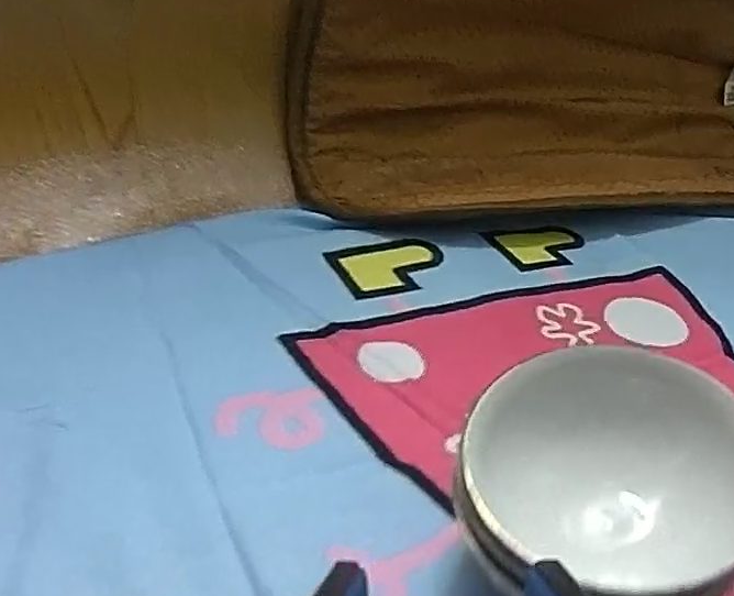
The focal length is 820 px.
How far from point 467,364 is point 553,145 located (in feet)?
0.740

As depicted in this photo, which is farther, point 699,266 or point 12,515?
point 699,266

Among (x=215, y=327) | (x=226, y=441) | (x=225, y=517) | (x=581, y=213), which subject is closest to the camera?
(x=225, y=517)

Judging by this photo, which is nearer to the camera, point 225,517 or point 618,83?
point 225,517

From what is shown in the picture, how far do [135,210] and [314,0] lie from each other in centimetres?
14.9

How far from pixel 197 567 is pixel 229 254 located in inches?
7.18

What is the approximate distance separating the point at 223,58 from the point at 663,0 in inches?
11.96

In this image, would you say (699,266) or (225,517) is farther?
(699,266)

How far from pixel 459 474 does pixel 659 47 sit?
0.446 m

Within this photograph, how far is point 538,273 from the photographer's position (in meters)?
0.402

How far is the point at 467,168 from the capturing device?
465 millimetres

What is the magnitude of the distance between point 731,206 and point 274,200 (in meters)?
0.284

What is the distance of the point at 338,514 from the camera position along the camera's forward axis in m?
0.265

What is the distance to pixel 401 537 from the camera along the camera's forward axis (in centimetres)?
25.9

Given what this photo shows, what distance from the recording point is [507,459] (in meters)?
0.232

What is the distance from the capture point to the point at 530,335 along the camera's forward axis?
35.8 centimetres

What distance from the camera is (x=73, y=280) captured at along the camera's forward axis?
363 mm

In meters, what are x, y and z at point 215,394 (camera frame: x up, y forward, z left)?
(-0.036, 0.308, 0.058)

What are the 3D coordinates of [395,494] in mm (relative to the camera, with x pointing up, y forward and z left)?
(-67, 274, -9)

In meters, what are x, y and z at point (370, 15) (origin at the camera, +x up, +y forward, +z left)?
(0.159, 0.442, 0.000)

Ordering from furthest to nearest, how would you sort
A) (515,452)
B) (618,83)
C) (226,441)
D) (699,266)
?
(618,83), (699,266), (226,441), (515,452)

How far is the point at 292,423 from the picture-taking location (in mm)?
297

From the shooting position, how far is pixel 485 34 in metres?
0.477
